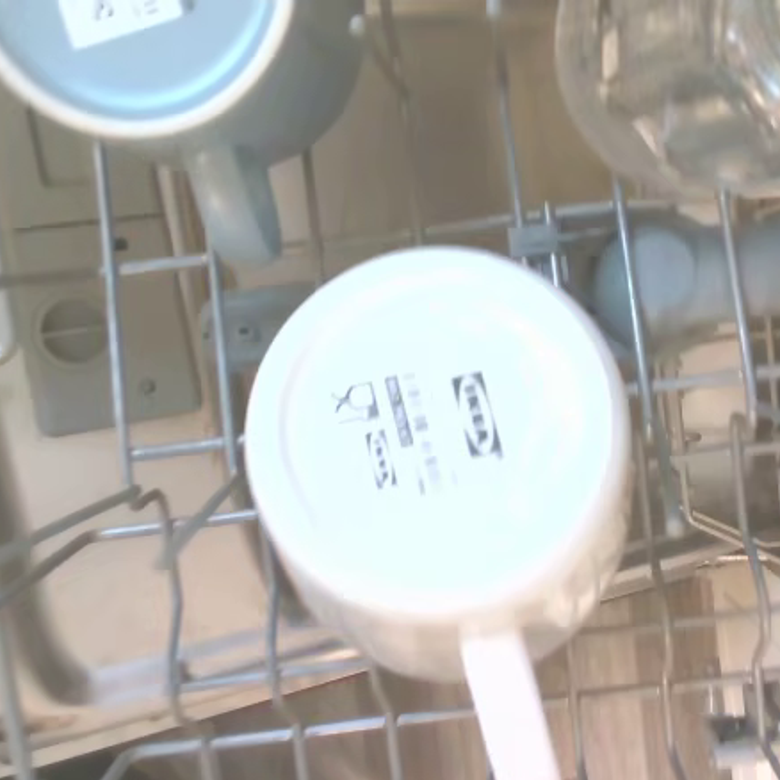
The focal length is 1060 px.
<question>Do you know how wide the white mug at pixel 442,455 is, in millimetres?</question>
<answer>Best guess: 96 millimetres.</answer>
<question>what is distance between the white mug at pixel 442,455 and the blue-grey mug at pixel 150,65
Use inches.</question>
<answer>My estimate is 4.3 inches.</answer>
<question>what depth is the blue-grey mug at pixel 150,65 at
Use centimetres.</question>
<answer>I'd estimate 24.1 centimetres.</answer>
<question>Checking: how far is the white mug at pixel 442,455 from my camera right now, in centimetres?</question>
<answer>It's roughly 23.4 centimetres from the lens.</answer>
